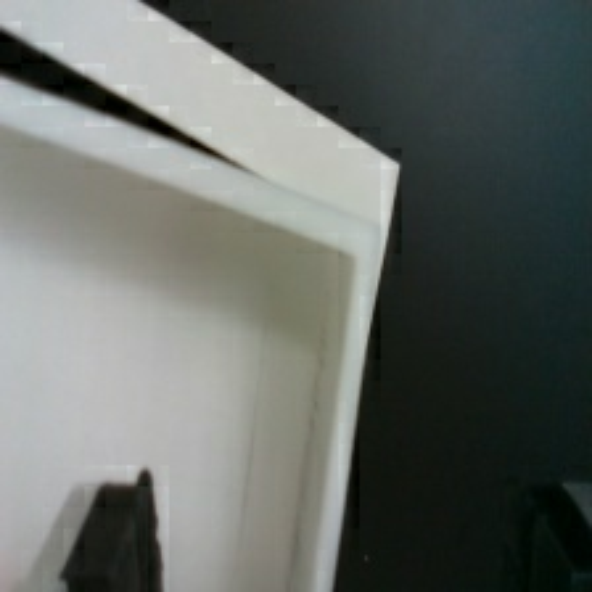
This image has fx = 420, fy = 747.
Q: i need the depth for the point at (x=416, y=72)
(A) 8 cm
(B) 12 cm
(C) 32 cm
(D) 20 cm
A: (D) 20 cm
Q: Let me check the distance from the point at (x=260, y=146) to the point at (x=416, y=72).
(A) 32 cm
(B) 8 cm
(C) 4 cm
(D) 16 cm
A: (B) 8 cm
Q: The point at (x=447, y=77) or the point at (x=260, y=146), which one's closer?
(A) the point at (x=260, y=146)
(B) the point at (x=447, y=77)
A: (A) the point at (x=260, y=146)
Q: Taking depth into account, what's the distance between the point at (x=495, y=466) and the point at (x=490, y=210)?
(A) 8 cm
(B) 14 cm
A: (A) 8 cm
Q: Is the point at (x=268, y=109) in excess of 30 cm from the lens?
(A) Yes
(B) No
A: (B) No
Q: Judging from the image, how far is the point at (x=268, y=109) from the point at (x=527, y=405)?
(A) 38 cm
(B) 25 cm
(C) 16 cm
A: (C) 16 cm
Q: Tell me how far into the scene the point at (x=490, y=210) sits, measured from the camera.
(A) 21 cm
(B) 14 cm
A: (A) 21 cm
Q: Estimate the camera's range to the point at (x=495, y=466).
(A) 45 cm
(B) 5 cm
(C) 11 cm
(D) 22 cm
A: (D) 22 cm
